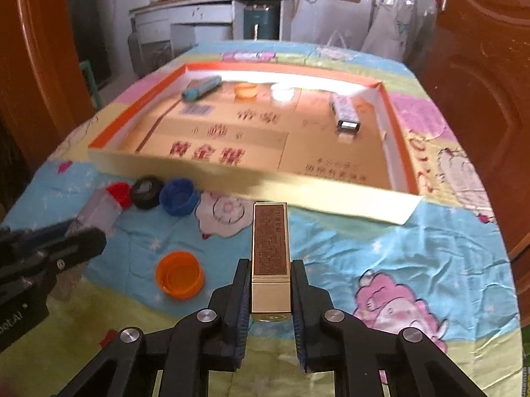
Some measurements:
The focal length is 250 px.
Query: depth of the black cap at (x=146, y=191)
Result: About 19 cm.
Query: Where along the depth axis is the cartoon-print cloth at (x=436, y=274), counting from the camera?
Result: The depth is 15 cm.
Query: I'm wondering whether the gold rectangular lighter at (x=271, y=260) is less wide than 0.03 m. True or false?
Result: True.
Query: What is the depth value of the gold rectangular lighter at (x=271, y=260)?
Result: That's 11 cm.
